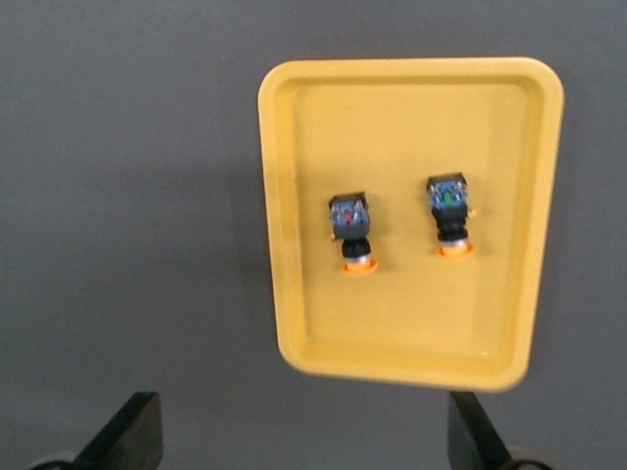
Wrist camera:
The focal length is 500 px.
Give the depth of the point at (47,106) relative to the camera.
1. 80.0 cm
2. 117.0 cm
3. 37.4 cm
4. 54.7 cm
Answer: 4.
What's the distance to the point at (224,82) from the camera position?
1. 29.9 cm
2. 49.3 cm
Answer: 2.
In this image, which is closer: the point at (229,262) or the point at (282,67)?
1. the point at (282,67)
2. the point at (229,262)
Answer: 1.
